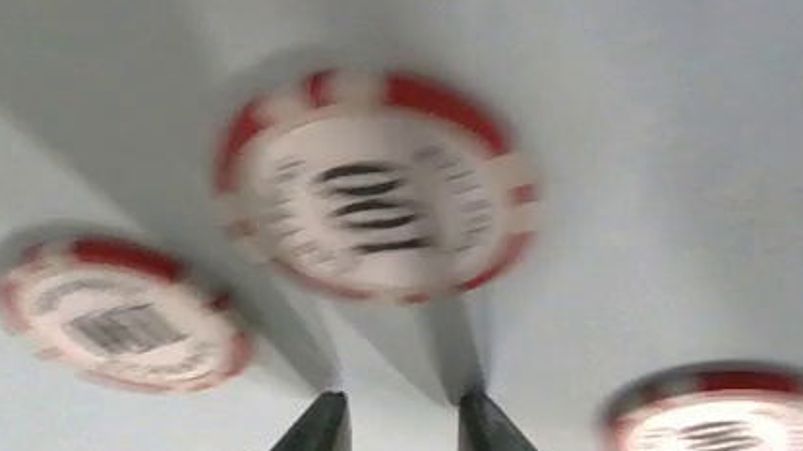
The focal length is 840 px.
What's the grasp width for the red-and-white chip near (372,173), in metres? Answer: 0.040 metres
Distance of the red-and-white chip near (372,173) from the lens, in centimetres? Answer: 10.1 centimetres
